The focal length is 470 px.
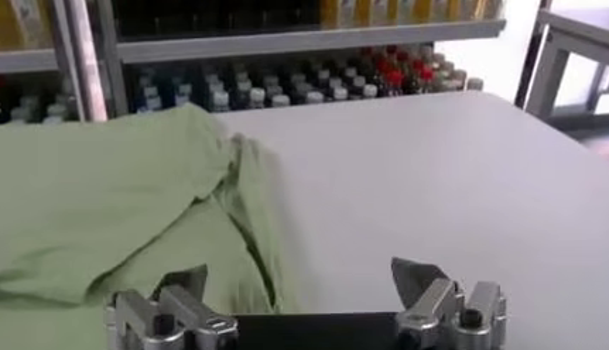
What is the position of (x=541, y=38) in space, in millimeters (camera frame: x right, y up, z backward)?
(530, 305, -1055)

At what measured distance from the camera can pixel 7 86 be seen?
40.43 inches

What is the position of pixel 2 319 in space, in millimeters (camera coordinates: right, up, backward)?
(-159, -76, -240)

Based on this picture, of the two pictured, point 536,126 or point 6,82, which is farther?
point 6,82

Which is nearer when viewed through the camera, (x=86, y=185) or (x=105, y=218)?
(x=105, y=218)

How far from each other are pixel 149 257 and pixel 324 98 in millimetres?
877

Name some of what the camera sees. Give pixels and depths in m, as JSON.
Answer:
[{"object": "clothes", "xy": [33, 219], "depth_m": 0.312}]

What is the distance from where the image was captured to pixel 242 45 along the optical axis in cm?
95.0

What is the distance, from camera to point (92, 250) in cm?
28.8

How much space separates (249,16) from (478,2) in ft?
1.75

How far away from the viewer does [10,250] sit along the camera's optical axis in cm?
28.4

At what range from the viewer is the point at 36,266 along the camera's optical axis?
274 mm

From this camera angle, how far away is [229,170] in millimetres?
373

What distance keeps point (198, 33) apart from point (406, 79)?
521mm

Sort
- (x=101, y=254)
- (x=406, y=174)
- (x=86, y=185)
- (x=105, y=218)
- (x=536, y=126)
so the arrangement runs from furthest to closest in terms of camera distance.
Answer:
(x=536, y=126), (x=406, y=174), (x=86, y=185), (x=105, y=218), (x=101, y=254)

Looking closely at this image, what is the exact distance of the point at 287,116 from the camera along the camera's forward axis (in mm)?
467

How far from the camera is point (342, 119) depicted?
0.47 m

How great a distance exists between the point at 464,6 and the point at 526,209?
0.87 m
